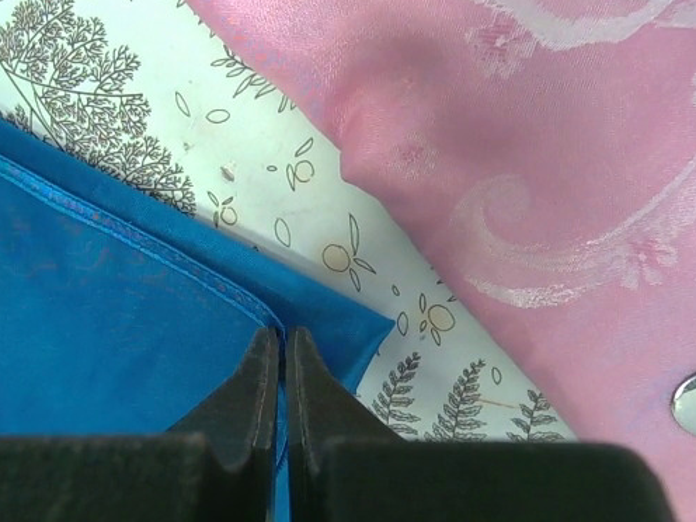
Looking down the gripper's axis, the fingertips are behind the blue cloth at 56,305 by 3.8cm.
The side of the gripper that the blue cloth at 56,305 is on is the left.
